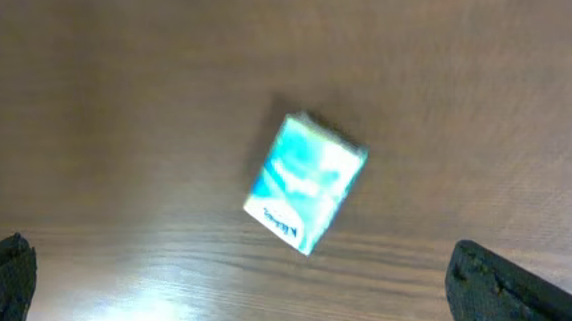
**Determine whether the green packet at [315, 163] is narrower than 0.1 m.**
Yep

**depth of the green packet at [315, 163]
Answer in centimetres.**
26.2 cm

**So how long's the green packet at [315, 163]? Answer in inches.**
3.0 in

